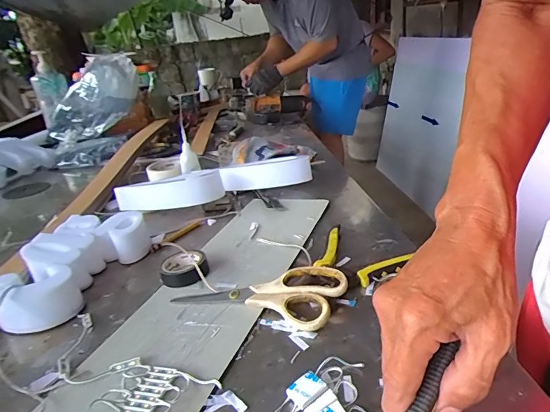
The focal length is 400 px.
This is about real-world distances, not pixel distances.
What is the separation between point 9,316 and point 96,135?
38.36 inches

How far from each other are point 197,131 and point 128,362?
0.898m

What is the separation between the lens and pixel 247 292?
0.435 metres

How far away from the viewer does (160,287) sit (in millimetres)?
480

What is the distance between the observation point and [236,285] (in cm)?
46.2

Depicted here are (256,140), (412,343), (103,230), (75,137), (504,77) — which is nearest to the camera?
(412,343)

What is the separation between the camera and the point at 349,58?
1.808 meters

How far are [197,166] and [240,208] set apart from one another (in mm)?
206

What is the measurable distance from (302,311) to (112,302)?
0.226 m

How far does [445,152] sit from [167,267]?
200.5cm

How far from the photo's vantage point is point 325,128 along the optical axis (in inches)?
72.34

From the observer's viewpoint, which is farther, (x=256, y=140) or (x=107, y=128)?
(x=107, y=128)

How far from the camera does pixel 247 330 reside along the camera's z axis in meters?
0.391

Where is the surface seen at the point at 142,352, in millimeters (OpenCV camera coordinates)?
(-121, 137, 382)

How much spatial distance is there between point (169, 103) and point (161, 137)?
561 mm

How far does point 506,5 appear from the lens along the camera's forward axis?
1.053ft

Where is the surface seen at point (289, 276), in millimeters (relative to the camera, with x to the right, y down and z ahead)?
(17, 76, 433)

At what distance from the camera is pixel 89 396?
0.346m

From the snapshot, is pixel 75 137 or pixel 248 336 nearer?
pixel 248 336

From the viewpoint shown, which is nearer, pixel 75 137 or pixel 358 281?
pixel 358 281

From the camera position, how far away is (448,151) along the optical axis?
2.150m

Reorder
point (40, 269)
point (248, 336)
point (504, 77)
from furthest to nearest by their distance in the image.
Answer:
1. point (40, 269)
2. point (248, 336)
3. point (504, 77)

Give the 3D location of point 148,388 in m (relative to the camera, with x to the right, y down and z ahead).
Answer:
(-0.103, 0.150, 0.337)
